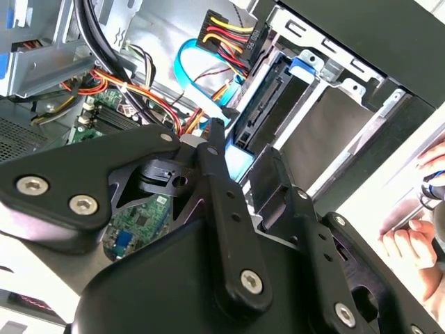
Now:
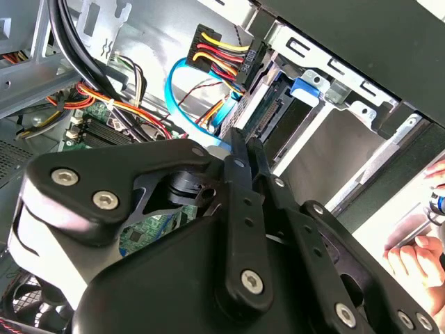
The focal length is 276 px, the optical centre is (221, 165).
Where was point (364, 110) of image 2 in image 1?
[355, 87]
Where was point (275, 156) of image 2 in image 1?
[275, 131]
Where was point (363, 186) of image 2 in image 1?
[355, 156]
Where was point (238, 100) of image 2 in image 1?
[241, 84]
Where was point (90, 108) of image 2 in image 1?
[101, 95]
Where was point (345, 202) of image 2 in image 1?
[339, 172]
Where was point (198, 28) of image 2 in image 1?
[208, 13]
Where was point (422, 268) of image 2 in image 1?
[415, 250]
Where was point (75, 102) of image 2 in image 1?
[88, 89]
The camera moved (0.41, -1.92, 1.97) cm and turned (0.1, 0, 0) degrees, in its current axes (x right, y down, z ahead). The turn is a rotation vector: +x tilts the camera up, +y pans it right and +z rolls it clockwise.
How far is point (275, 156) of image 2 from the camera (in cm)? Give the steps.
In image 1: (275, 131)
Lens distortion: small
With the camera's turn undone = (275, 131) rotated by (-0.1, 0, 0) degrees = (275, 131)
Parallax in y = 131 − 156 = -25 px
Pixels from centre = 131 − 165 = -34 px
Depth = (focal length × move down − pixels from centre × move ahead) ÷ parallax = (276 × (-1.92) − (-34) × 1.97) ÷ (-25) = (-529.92 − (-66.98)) ÷ (-25) = -462.94 ÷ (-25) = 18.5 cm
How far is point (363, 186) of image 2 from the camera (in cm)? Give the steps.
In image 1: (355, 156)
Lens distortion: small
With the camera's turn undone = (355, 156) rotated by (-0.1, 0, 0) degrees = (355, 156)
Parallax in y = 156 − 186 = -30 px
Pixels from centre = 156 − 165 = -9 px
Depth = (focal length × move down − pixels from centre × move ahead) ÷ parallax = (276 × (-1.92) − (-9) × 1.97) ÷ (-30) = (-529.92 − (-17.73)) ÷ (-30) = -512.19 ÷ (-30) = 17.1 cm
